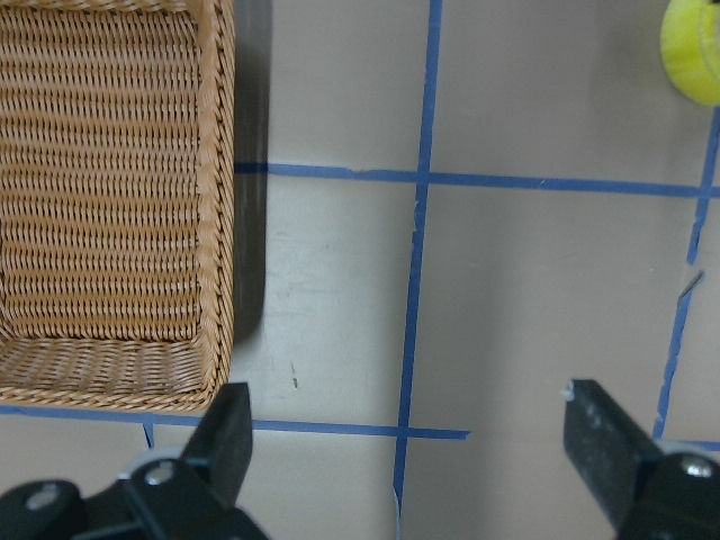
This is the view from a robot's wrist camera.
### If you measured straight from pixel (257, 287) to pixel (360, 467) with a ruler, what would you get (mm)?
around 200 mm

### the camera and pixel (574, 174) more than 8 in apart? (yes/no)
yes

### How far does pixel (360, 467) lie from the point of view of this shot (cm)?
around 50.4 cm

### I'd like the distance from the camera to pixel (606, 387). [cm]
around 48.3 cm

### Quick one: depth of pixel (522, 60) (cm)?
around 42.3 cm

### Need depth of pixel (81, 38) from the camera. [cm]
around 41.3 cm

